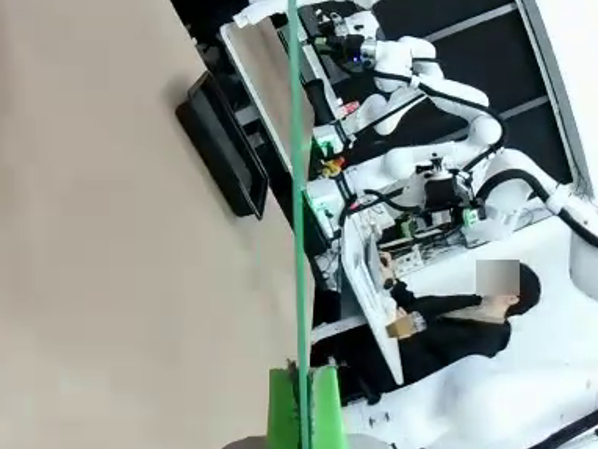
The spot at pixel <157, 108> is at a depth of 0.614 m.
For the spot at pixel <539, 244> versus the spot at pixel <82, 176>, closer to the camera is the spot at pixel <82, 176>.
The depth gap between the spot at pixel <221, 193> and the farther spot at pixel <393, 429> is 0.168 m.
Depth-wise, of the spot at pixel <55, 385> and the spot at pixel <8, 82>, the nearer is the spot at pixel <55, 385>.
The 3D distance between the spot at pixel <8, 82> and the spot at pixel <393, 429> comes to 0.768 m.
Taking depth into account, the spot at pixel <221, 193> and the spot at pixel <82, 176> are 0.301 m apart.
